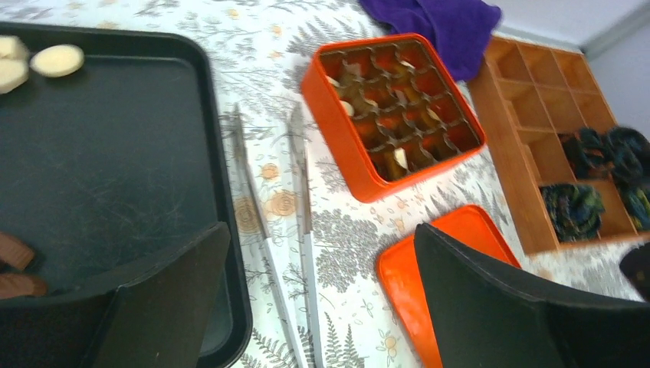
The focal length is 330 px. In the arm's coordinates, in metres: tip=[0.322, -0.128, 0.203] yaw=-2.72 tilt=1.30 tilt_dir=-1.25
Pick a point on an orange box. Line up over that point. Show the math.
Orange box: pixel (382, 73)
Going straight down, the gripper lands at: (257, 283)
Error right in the picture ≈ 0.127 m
Error up in the picture ≈ 0.254 m
Picture right, in the arm's axes = (cos(yaw), sin(yaw)) = (cos(-2.72), sin(-2.72)) = (-0.912, -0.409)
Picture up, in the arm's axes = (-sin(yaw), cos(yaw)) = (0.409, -0.912)
Move = error right × picture right + error up × picture up = 0.127 × (-0.912, -0.409) + 0.254 × (0.409, -0.912) = (-0.012, -0.284) m
Target = tip + move = (0.322, -0.128) + (-0.012, -0.284) = (0.310, -0.412) m
Length of the move = √((-0.012)² + (-0.284)²) = 0.284 m
Already lined up (within 0.02 m)? 0.284 ≥ 0.02, so no
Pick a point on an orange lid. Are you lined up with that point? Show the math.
Orange lid: pixel (467, 225)
Going straight down, the gripper lands at: (257, 283)
Error right in the picture ≈ 0.264 m
Error up in the picture ≈ 0.083 m
Picture right, in the arm's axes = (cos(yaw), sin(yaw)) = (cos(-2.72), sin(-2.72)) = (-0.912, -0.409)
Picture up, in the arm's axes = (-sin(yaw), cos(yaw)) = (0.409, -0.912)
Move = error right × picture right + error up × picture up = 0.264 × (-0.912, -0.409) + 0.083 × (0.409, -0.912) = (-0.207, -0.184) m
Target = tip + move = (0.322, -0.128) + (-0.207, -0.184) = (0.115, -0.312) m
Length of the move = √((-0.207)² + (-0.184)²) = 0.277 m
Lined up (within 0.02 m)? 0.277 ≥ 0.02, so no
